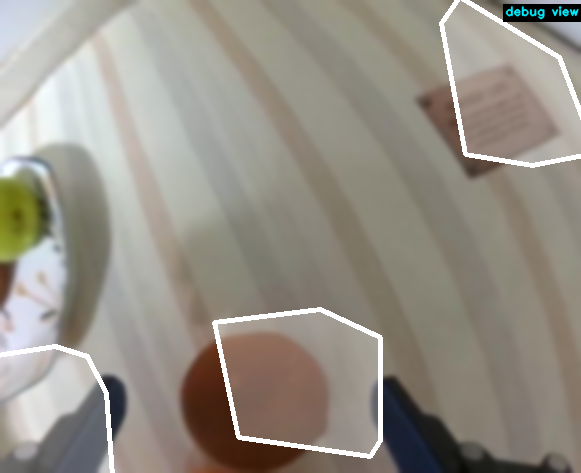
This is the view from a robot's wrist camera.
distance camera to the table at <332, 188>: 0.16 m
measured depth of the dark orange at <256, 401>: 0.10 m
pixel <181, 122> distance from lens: 0.18 m
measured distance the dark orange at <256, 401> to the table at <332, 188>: 0.10 m
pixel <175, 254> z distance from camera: 0.16 m
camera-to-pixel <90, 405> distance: 0.08 m
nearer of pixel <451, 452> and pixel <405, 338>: pixel <451, 452>
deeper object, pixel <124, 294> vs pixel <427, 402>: pixel <124, 294>
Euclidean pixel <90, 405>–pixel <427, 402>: 0.13 m
